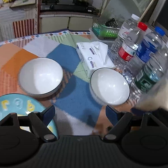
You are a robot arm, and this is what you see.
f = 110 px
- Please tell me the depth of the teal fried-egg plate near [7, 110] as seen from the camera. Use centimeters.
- 20.4 cm
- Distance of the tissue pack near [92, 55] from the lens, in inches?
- 13.0 in
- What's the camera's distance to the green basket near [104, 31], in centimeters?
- 38.4 cm
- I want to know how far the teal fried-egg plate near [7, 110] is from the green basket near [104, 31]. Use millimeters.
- 430 mm
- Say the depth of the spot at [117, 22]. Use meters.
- 0.455 m
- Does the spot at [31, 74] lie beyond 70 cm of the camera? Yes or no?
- no
